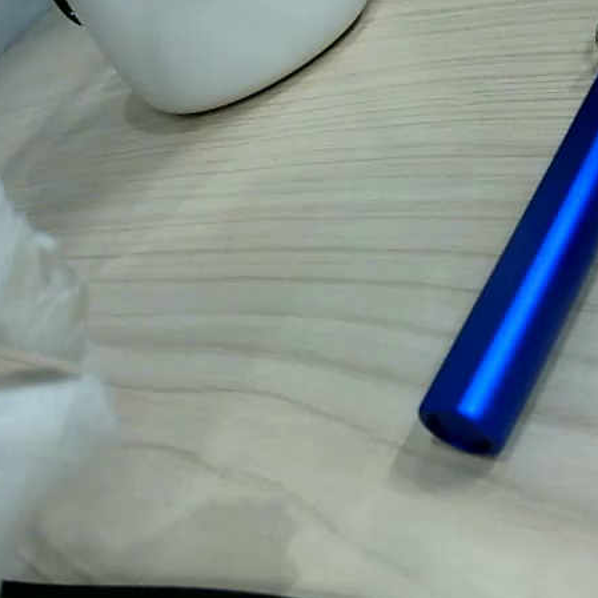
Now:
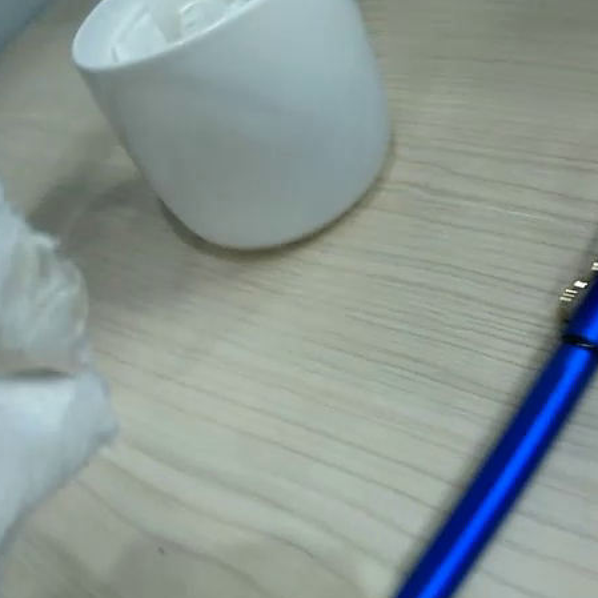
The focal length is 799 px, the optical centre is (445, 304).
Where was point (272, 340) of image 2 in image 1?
[243, 178]
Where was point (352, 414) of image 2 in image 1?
[345, 218]
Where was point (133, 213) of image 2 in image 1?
[95, 133]
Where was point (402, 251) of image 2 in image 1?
[399, 62]
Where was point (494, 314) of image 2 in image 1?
[520, 83]
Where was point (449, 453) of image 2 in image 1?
[484, 224]
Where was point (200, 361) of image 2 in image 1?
[156, 225]
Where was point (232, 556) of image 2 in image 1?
[181, 427]
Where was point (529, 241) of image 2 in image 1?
[549, 20]
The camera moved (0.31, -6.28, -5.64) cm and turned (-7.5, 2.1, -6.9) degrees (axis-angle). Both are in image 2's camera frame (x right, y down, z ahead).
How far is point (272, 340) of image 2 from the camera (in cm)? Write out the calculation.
Match in image 1: (243, 178)
Lens distortion: too large to triangulate
Estimated depth ≈ 21.3 cm
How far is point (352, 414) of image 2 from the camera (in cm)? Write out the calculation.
Match in image 1: (345, 218)
Lens distortion: small
Corrected for the turn = (345, 218) rotated by (7.5, -2.1, 6.9) degrees = (330, 96)
Disparity in y = 96 - 414 = -318 px
Pixels from centre = 96 - 304 = -208 px
Depth = (focal length · move down - pixels from centre · move ahead) / disparity = (799 · (-6.28) - (-208) · (-5.64)) / (-318) = (-5017.72 - 1173.12) / (-318) = -6190.84 / (-318) = 19.5 cm
